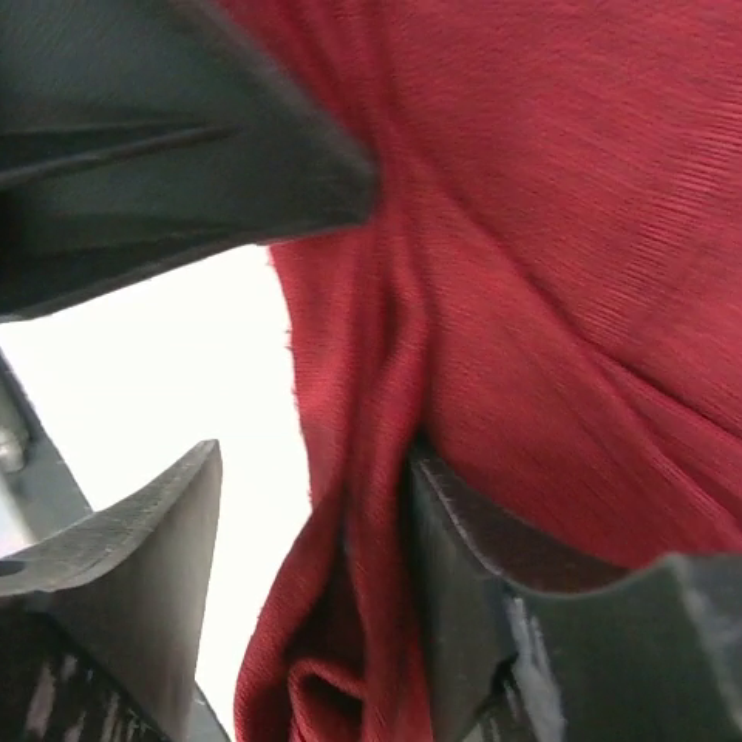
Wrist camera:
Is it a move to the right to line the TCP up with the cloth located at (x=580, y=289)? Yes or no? yes
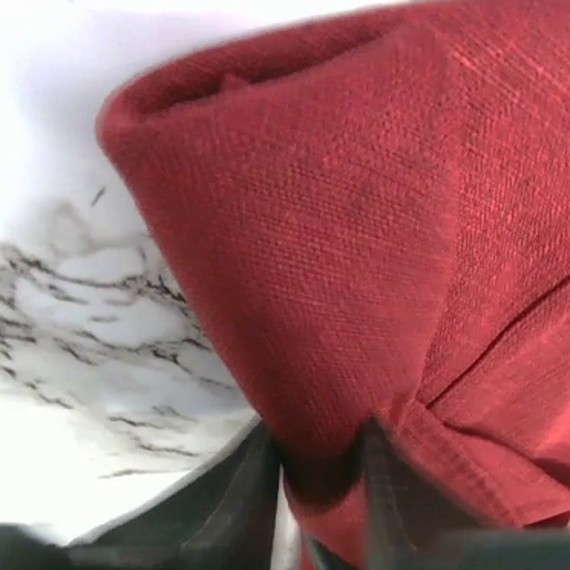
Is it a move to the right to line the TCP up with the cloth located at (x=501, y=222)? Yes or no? yes
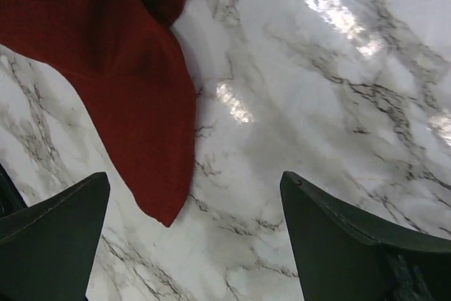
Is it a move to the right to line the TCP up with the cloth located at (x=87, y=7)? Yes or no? no
